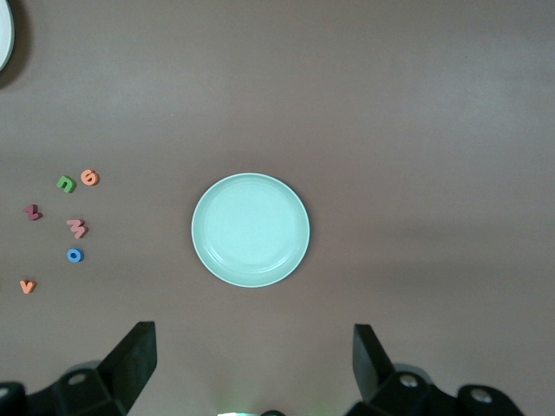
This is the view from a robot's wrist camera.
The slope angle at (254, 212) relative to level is 2 deg.
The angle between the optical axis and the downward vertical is 11 deg.
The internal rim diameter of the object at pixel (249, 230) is 0.188 meters.
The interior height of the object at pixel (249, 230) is 0.016 meters.
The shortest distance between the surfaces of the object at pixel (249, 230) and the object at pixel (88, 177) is 0.178 meters.
